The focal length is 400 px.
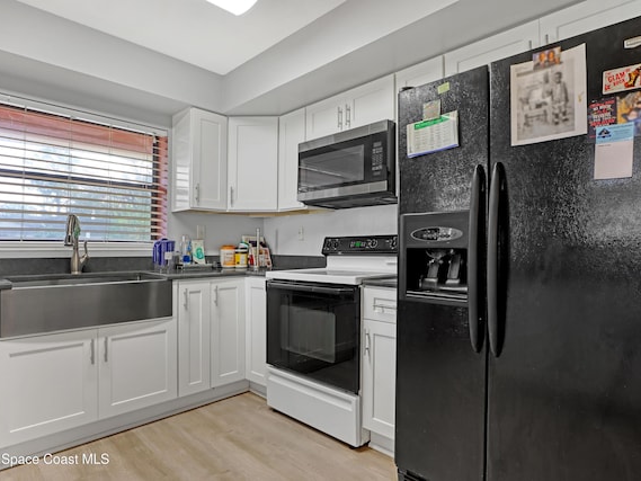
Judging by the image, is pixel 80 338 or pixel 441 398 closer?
pixel 441 398

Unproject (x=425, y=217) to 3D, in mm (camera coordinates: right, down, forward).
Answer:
(407, -88, 1562)

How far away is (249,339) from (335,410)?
38.9 inches

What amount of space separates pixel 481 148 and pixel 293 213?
204cm

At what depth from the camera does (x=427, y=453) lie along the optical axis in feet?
5.04

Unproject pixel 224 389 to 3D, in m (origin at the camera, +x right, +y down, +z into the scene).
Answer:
(-0.70, 1.09, 2.93)

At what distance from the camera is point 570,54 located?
47.6 inches

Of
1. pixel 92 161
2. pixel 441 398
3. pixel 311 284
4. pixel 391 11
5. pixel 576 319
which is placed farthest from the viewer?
pixel 92 161

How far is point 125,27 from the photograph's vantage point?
8.15ft

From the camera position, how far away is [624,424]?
1097 millimetres

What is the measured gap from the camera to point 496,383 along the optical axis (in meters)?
1.35

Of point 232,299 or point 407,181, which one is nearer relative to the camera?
point 407,181

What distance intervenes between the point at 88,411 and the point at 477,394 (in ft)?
6.87

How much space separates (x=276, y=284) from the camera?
2626mm

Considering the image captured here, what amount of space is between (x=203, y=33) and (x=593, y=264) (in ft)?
8.23

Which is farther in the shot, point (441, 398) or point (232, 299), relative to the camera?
point (232, 299)

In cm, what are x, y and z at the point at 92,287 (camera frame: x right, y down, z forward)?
(-130, 27, 228)

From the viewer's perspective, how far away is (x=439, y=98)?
1.55 metres

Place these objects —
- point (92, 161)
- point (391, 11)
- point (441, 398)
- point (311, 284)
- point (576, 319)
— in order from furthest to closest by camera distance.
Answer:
1. point (92, 161)
2. point (311, 284)
3. point (391, 11)
4. point (441, 398)
5. point (576, 319)

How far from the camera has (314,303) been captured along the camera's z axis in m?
2.39

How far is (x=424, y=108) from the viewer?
5.26 feet

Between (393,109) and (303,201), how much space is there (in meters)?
0.86

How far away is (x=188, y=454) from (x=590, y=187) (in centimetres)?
220
